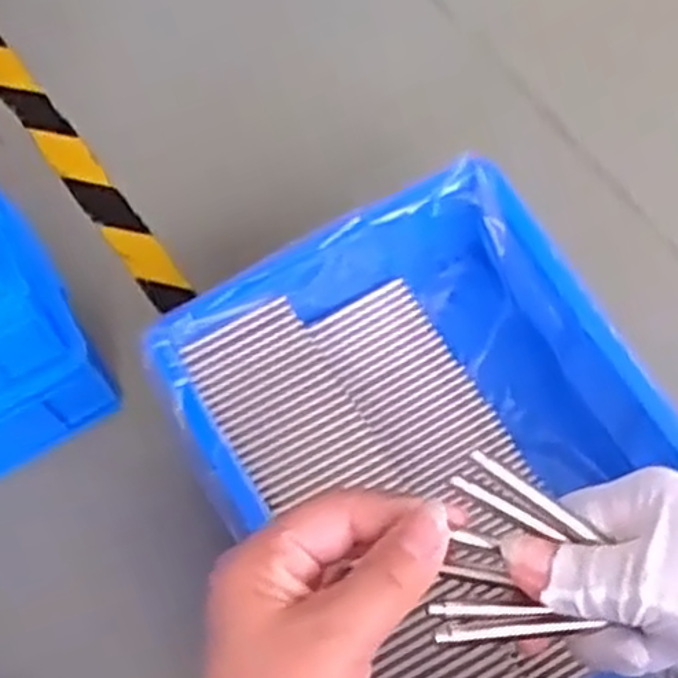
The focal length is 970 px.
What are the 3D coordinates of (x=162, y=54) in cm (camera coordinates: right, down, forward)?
(-18.8, -30.6, 118.2)

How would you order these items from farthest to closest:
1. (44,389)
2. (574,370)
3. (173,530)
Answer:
(173,530) → (44,389) → (574,370)

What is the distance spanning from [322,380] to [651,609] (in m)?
0.485

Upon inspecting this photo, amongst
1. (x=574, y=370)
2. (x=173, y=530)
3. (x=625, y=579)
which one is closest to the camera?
(x=625, y=579)

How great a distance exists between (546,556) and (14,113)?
967 millimetres

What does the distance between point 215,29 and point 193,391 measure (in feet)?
1.893

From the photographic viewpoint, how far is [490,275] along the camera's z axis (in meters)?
0.837

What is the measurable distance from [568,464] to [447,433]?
106 millimetres

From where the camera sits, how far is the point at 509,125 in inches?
42.40

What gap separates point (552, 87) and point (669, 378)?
0.329m

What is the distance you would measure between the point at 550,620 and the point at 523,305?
1.554ft

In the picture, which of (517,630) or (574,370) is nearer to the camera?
(517,630)

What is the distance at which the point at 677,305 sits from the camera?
0.955 m

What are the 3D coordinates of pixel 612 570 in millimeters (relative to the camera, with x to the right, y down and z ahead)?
(91, 76, 309)

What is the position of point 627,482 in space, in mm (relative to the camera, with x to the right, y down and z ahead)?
(103, 50, 335)

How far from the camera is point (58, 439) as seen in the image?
3.134 feet

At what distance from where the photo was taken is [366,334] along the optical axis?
79.9 centimetres

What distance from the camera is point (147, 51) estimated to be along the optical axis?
118.4 centimetres

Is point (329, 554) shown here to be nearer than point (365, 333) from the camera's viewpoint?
Yes

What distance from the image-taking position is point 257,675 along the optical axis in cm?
28.9

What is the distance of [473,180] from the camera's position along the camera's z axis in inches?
30.73

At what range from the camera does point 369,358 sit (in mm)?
787

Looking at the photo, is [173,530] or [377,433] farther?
[173,530]
